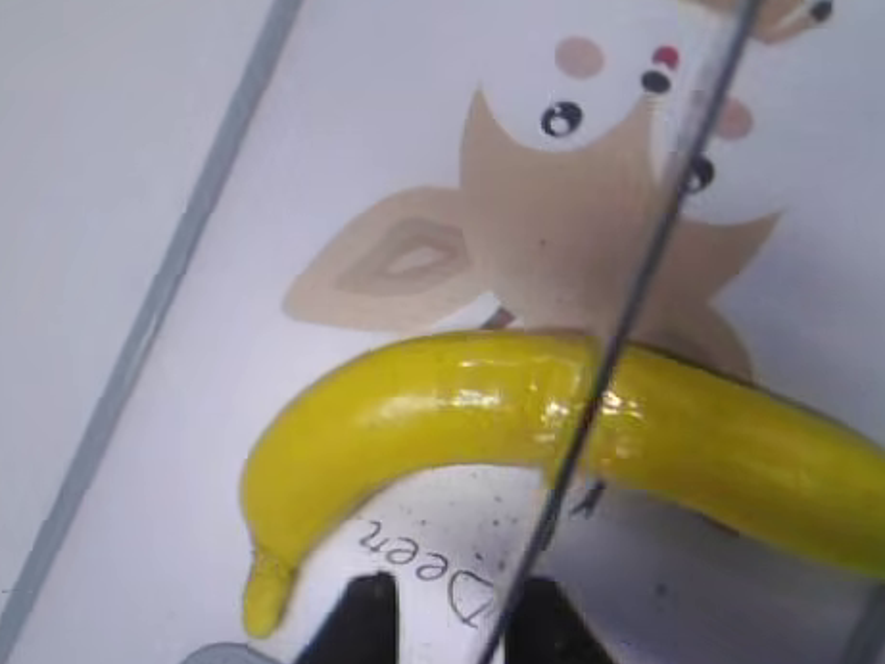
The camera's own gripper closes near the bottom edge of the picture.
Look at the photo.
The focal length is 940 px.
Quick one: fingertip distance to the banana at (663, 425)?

0.113 m

